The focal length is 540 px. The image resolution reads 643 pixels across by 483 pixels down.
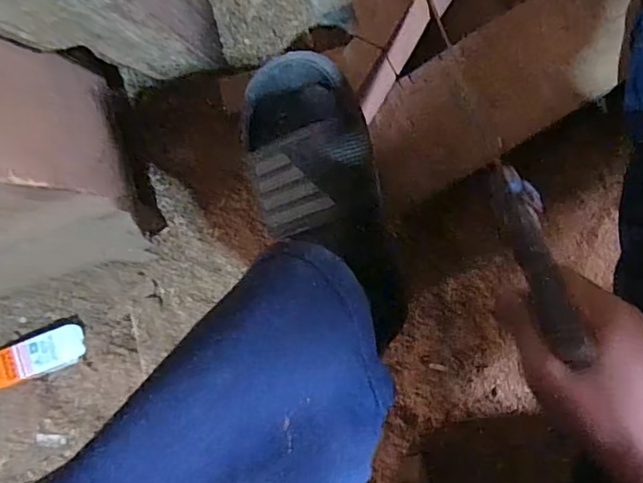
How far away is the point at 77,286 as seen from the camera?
0.659 metres

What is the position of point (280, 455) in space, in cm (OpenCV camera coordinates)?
(-1.6, 9.1, 23.3)

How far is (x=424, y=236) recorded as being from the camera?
0.552m

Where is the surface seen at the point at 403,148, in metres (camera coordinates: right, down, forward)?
(0.084, -0.093, 0.532)

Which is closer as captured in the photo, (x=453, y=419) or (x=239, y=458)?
(x=239, y=458)

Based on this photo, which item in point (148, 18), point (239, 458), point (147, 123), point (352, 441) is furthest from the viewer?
point (147, 123)

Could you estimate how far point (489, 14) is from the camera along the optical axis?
0.511m

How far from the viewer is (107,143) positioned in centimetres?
57.7

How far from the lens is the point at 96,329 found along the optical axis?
67.0 cm

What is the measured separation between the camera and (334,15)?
1.778 feet

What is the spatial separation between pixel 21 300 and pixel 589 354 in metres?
0.633

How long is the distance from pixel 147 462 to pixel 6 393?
629mm

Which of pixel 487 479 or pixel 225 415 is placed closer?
pixel 225 415

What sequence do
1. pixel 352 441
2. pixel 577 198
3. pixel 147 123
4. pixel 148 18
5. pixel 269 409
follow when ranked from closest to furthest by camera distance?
pixel 269 409 → pixel 352 441 → pixel 148 18 → pixel 577 198 → pixel 147 123

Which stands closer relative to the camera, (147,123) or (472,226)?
(472,226)

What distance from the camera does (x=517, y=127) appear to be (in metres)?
0.497

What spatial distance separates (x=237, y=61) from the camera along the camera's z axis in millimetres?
599

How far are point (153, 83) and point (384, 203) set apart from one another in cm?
29.2

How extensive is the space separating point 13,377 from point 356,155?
503 millimetres

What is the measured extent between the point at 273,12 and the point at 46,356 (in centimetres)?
46.5

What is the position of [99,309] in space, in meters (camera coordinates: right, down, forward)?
(-0.253, 0.080, 0.669)

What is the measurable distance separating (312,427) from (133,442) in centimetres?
9.6

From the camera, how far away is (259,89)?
45.9 centimetres
